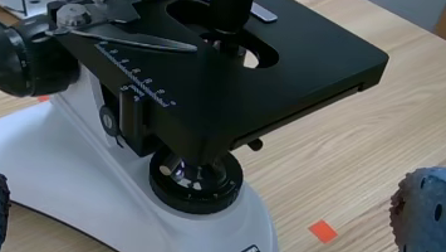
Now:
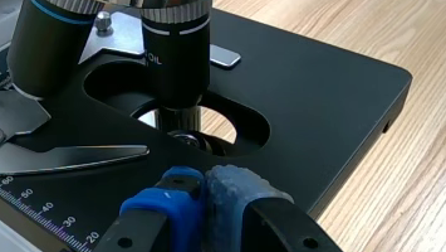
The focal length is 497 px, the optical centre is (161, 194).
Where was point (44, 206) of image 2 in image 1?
[123, 60]
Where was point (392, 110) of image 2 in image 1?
[369, 74]
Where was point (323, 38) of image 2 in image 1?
hidden
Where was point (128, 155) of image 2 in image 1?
[183, 48]
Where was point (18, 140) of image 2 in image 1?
[115, 24]
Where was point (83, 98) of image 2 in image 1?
[164, 14]
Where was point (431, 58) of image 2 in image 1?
out of view
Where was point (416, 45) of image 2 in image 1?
out of view
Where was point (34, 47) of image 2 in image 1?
out of view
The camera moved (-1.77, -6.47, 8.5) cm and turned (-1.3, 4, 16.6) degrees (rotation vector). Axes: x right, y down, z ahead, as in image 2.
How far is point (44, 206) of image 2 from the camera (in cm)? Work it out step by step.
In image 1: (123, 60)
Lens distortion: small
Without the rotation = (123, 60) rotated by (1.3, -4, -16.6) degrees = (49, 68)
Shift in y = 68 - 206 = -138 px
Pixels from centre = 68 - 194 = -126 px
Depth = (focal length * move down - pixels from centre * move ahead) / shift = (497 * (-6.47) - (-126) * 8.5) / (-138) = (-3215.59 - (-1071)) / (-138) = -2144.59 / (-138) = 15.5 cm
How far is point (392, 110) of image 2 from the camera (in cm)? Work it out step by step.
In image 1: (369, 74)
Lens distortion: small
Without the rotation = (369, 74) rotated by (1.3, -4, -16.6) degrees = (288, 16)
Shift in x = 288 - 392 = -104 px
Pixels from centre = 288 - 161 = 127 px
Depth = (focal length * move right - pixels from centre * move ahead) / shift = (497 * (-1.77) - 127 * 8.5) / (-104) = (-879.69 - 1079.5) / (-104) = -1959.19 / (-104) = 18.8 cm
